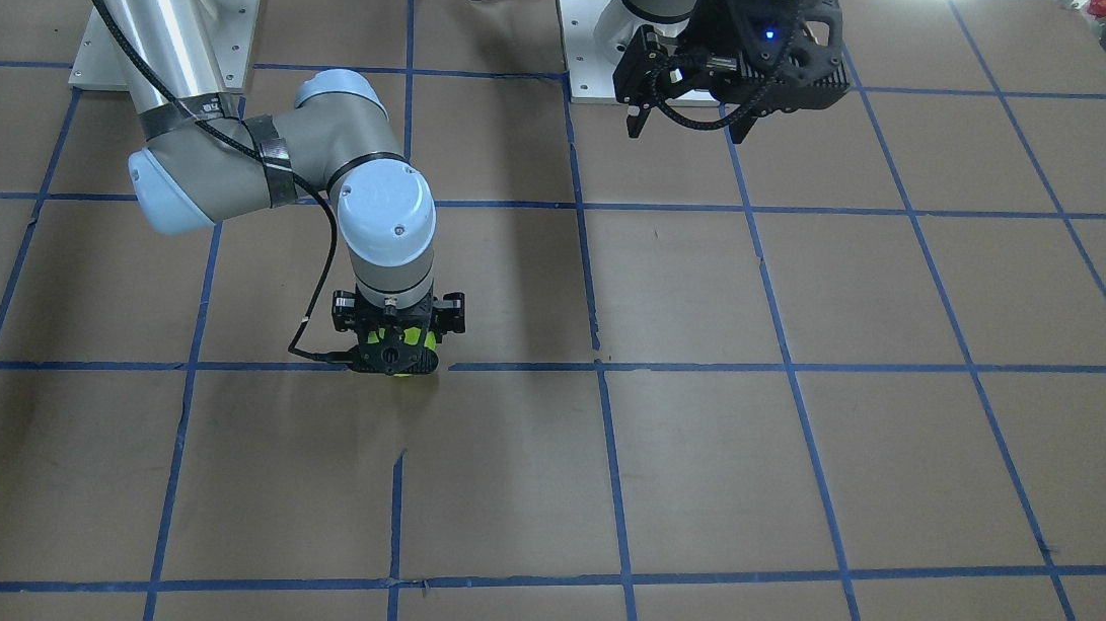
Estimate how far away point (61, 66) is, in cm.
105.9
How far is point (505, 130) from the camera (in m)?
1.042
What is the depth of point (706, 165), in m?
1.034
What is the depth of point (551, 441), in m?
0.816
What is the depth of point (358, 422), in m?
0.818
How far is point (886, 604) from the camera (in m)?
0.745
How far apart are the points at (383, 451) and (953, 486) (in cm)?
65.6
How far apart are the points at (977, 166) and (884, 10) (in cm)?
34.1
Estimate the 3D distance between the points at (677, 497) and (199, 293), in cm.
62.5
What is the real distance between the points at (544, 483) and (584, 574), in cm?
10.1
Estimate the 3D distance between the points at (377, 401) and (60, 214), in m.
0.502
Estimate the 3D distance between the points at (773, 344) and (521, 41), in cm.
60.0
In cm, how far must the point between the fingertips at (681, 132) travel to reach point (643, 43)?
11.8
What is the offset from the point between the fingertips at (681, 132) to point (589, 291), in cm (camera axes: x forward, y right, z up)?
29.8, -2.6, -15.2
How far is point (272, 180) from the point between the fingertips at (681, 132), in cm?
35.6
